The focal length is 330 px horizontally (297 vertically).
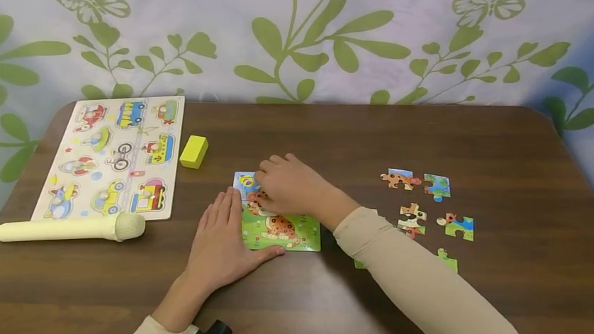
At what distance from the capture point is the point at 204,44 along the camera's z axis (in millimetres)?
568

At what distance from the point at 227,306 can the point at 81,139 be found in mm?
446

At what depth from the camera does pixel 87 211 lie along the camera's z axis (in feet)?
1.79

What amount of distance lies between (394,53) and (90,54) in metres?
0.56

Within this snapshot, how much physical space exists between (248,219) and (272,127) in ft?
0.73

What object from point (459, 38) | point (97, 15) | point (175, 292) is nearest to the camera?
point (175, 292)

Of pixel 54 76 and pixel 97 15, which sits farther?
pixel 54 76

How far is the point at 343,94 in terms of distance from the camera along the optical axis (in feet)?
2.22

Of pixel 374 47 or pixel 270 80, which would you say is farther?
pixel 270 80

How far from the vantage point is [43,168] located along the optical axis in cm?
58.8

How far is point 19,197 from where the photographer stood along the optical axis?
0.56 m

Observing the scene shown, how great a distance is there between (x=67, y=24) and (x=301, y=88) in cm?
42.5

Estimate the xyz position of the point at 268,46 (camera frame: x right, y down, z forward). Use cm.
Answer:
(-4.9, -23.0, 55.4)

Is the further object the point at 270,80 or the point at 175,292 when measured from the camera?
the point at 270,80

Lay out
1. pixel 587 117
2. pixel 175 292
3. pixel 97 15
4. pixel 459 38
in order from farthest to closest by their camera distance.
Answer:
1. pixel 587 117
2. pixel 459 38
3. pixel 97 15
4. pixel 175 292

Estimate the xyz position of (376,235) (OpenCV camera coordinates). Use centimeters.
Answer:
(9.6, 9.2, 41.7)

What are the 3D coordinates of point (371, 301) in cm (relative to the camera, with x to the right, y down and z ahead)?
(10.6, 21.4, 50.3)

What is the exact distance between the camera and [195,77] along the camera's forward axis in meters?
0.65

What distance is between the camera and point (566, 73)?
636 millimetres

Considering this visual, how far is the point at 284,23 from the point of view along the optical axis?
50.8cm

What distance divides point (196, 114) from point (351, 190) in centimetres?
35.3

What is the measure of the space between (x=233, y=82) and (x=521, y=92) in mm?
578

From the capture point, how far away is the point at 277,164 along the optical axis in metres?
0.52
